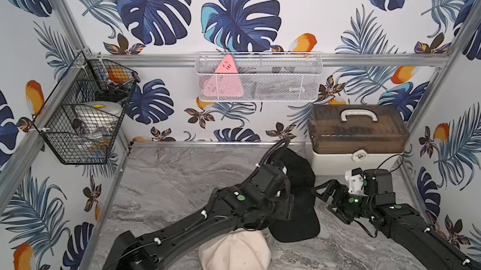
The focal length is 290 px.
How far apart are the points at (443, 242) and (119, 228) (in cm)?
92.6
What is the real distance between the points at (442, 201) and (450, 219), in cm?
8.0
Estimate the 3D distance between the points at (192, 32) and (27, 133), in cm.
53.8
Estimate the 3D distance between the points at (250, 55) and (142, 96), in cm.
44.2
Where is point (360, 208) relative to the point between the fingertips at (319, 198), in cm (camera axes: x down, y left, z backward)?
1.5, -7.1, 13.5
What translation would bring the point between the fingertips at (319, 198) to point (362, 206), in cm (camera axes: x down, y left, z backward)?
0.8, -7.3, 14.4
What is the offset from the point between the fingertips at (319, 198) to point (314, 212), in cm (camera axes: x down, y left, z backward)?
6.3, -2.0, -15.3
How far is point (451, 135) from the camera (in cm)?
95.5
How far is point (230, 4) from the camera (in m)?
0.83
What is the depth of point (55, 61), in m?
0.83
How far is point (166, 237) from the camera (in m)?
0.48
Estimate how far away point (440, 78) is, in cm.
98.4
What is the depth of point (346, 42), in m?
0.92
